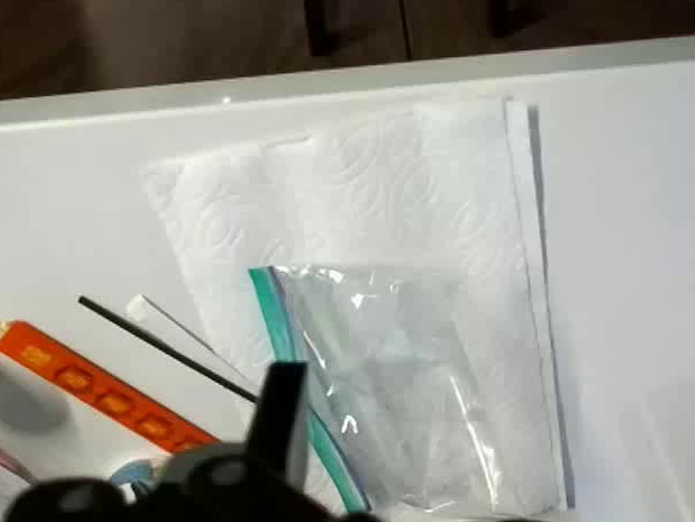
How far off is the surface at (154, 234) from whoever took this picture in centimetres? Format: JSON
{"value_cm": 43.1}
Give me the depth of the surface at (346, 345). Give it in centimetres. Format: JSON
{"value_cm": 46.1}
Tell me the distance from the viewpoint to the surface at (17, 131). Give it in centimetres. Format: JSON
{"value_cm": 40.5}
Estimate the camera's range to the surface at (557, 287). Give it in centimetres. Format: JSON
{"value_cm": 44.5}
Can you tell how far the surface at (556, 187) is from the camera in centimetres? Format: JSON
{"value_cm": 41.5}
